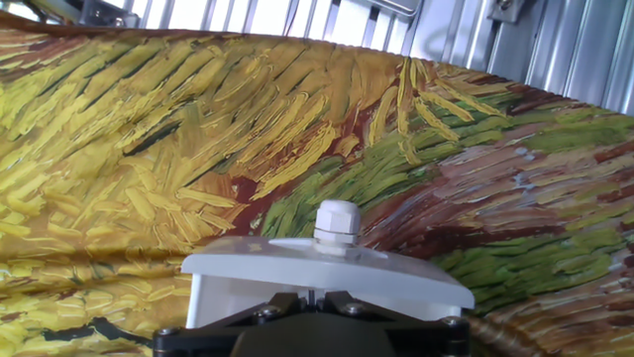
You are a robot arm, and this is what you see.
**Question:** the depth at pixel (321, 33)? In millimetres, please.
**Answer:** 444 millimetres.

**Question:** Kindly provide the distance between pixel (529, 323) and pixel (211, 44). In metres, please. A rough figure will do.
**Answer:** 0.42 metres.

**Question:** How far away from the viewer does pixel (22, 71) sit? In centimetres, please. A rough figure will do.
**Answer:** 44 centimetres.

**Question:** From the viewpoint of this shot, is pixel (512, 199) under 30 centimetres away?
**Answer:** No.

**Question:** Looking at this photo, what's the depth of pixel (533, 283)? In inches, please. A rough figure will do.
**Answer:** 17 inches.

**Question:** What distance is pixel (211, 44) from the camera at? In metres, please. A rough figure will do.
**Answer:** 0.44 metres.

